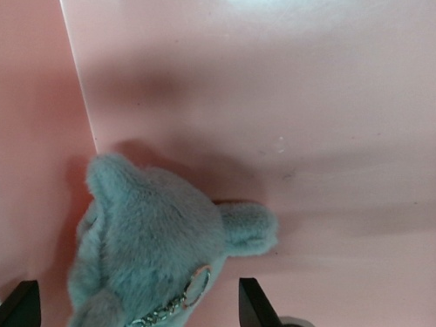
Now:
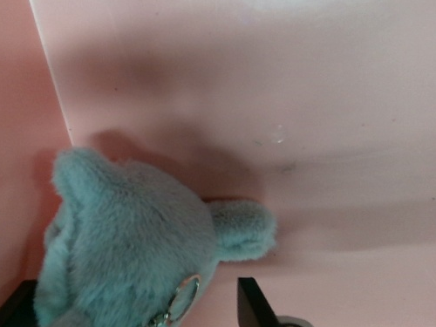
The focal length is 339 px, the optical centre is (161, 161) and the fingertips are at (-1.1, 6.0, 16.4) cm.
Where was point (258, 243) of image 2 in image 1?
[262, 240]
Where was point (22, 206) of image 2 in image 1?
[57, 203]
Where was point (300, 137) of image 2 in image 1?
[299, 148]
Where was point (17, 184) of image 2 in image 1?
[54, 184]
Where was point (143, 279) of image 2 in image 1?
[164, 266]
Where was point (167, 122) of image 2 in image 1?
[182, 133]
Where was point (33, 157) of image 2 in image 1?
[65, 162]
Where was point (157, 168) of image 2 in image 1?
[173, 173]
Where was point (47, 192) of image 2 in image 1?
[79, 192]
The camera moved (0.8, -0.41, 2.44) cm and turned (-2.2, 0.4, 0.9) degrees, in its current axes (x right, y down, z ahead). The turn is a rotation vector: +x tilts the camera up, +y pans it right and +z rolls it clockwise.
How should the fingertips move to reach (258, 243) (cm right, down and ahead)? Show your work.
In image 1: (262, 240)
Lens distortion: small
Corrected for the turn = (262, 240) rotated by (2.2, -0.4, -0.9) degrees = (260, 225)
Shift in y = 225 - 243 = -18 px
Pixels from centre = 225 - 161 = 64 px
Depth = (focal length * move down - pixels from centre * move ahead) / shift = (339 * (-0.41) - 64 * 2.44) / (-18) = (-138.99 - 156.16) / (-18) = -295.15 / (-18) = 16.4 cm
Right of the camera = (x - centre x) * depth / focal length = (258 - 161) * 16.4 / 339 = 4.7 cm
Down from the camera = (y - centre y) * depth / focal length = (243 - 161) * 16.4 / 339 = 4.0 cm
From the fingertips = (right, down, depth) - fingertips = (4.7, 4.0, 16.4) - (-1.1, 6.0, 16.4) = (5.8, -2.0, 0.0) cm
Between the fingers? no
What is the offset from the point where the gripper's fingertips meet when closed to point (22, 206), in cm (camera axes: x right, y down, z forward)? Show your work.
In image 1: (57, 203)
Lens distortion: small
Corrected for the turn = (57, 203) rotated by (2.2, -0.4, -0.9) degrees = (55, 192)
Shift in x = 55 - 22 = 33 px
Pixels from centre = 55 - 161 = -106 px
Depth = (focal length * move right - pixels from centre * move ahead) / shift = (339 * 0.8 - (-106) * 2.44) / 33 = (271.2 - (-258.64)) / 33 = 529.84 / 33 = 16.1 cm
Right of the camera = (x - centre x) * depth / focal length = (22 - 161) * 16.1 / 339 = -6.6 cm
Down from the camera = (y - centre y) * depth / focal length = (206 - 161) * 16.1 / 339 = 2.1 cm
From the fingertips = (right, down, depth) - fingertips = (-6.6, 2.1, 16.1) - (-1.1, 6.0, 16.4) = (-5.5, -3.9, -0.3) cm
Between the fingers? no
